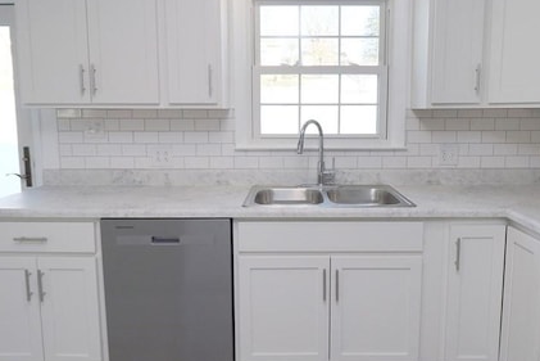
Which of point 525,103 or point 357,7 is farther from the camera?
point 357,7

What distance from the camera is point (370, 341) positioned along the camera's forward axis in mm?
1899

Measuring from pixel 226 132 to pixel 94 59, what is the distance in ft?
2.77

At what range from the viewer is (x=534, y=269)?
1.53 metres

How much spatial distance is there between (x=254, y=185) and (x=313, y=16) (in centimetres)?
119

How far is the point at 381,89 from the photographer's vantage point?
2.35 m

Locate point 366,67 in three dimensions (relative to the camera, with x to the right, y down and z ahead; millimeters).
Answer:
(647, -756, 2333)

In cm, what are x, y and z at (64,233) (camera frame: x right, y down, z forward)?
(-100, 25, 195)

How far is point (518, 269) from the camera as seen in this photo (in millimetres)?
1640

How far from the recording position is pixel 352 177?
7.84ft

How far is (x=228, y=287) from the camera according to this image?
6.26 feet

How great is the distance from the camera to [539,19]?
1723mm

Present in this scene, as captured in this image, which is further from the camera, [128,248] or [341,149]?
[341,149]

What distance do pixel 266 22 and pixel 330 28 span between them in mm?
428

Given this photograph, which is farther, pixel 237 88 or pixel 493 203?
pixel 237 88

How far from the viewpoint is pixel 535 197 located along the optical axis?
1.93 metres

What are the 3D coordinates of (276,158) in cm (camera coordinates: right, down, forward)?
(5, -15, 242)

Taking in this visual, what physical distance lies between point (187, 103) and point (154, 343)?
1288 millimetres

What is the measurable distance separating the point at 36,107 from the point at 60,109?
0.90 feet

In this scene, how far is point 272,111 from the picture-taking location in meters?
2.45

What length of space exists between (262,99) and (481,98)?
136 cm
